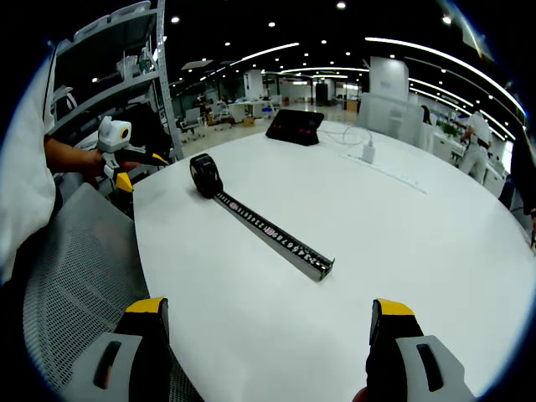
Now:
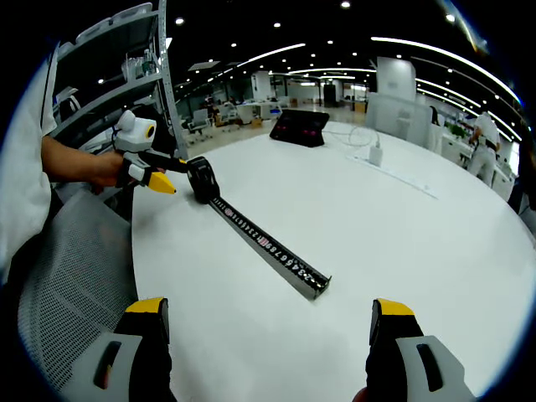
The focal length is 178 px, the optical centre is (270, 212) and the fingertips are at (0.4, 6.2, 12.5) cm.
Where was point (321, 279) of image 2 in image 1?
[325, 262]
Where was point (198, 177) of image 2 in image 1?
[202, 173]
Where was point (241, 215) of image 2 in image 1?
[246, 208]
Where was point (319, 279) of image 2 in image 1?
[324, 262]
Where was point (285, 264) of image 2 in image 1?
[291, 250]
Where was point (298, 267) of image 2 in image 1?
[304, 252]
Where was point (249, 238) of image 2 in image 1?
[256, 228]
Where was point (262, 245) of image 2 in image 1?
[269, 235]
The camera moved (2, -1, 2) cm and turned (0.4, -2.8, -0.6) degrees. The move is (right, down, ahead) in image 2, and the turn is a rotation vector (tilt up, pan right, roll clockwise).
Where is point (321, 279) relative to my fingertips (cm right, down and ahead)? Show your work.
Match in image 1: (325, 262)
Lens distortion: too large to triangulate
Estimated depth ≈ 17.4 cm
Right of the camera ≈ 5.4 cm
Down from the camera ≈ 7.1 cm
From the fingertips = (right, down, depth) - fingertips = (5.4, 7.1, 17.4) - (0.4, 6.2, 12.5) = (5.0, 0.9, 4.9) cm
Between the fingers? no
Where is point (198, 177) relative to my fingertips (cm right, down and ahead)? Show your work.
Match in image 1: (202, 173)
Lens distortion: too large to triangulate
Estimated depth ≈ 30.9 cm
Right of the camera ≈ -13.5 cm
Down from the camera ≈ -6.7 cm
From the fingertips = (right, down, depth) - fingertips = (-13.5, -6.7, 30.9) - (0.4, 6.2, 12.5) = (-13.9, -12.9, 18.4) cm
Between the fingers? no
